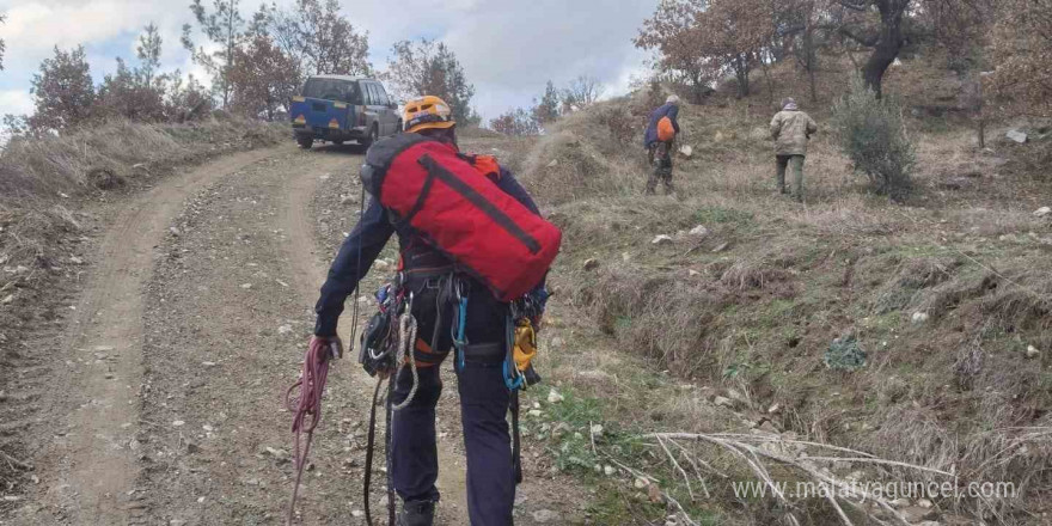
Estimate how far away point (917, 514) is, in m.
3.986
